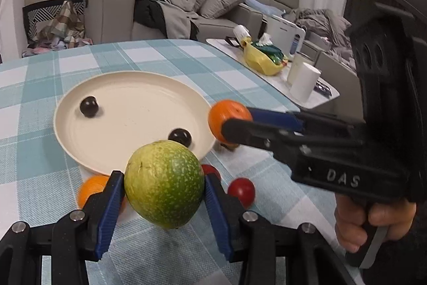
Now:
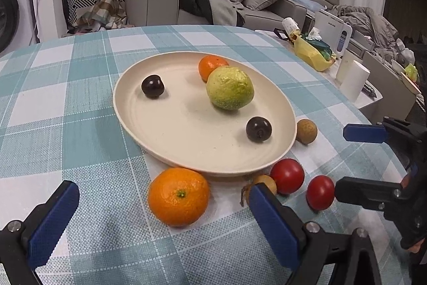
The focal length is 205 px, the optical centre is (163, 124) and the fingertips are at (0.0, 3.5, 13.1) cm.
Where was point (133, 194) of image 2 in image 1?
[70, 198]
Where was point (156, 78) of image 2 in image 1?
[92, 99]
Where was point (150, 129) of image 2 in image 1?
[85, 144]
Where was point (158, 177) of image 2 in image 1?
[84, 184]
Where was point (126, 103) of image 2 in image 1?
[65, 123]
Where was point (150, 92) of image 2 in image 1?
[87, 111]
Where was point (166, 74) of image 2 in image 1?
[103, 94]
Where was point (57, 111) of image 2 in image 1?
[12, 131]
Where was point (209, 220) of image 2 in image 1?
[130, 219]
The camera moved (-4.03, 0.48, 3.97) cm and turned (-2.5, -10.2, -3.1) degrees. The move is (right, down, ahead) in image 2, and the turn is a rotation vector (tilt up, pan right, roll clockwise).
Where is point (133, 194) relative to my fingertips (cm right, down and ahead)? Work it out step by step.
Match in image 1: (70, 198)
Lens distortion: too large to triangulate
Estimated depth ≈ 16.6 cm
Right of the camera ≈ -2.6 cm
Down from the camera ≈ 6.0 cm
From the fingertips = (right, down, depth) − fingertips = (-2.6, 6.0, 16.6) − (0.0, 3.5, 13.1) = (-2.6, 2.5, 3.5) cm
Is that point where the fingertips would close? no
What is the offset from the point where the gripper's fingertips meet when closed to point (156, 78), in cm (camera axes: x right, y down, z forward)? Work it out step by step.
Match in image 1: (92, 99)
Lens distortion: too large to triangulate
Estimated depth ≈ 24.8 cm
Right of the camera = (x − centre x) × depth / focal length = (156 − 163) × 24.8 / 205 = -0.8 cm
Down from the camera = (y − centre y) × depth / focal length = (78 − 124) × 24.8 / 205 = -5.6 cm
From the fingertips = (right, down, depth) − fingertips = (-0.8, -5.6, 24.8) − (0.0, 3.5, 13.1) = (-0.8, -9.1, 11.7) cm
Is that point where the fingertips would close? no
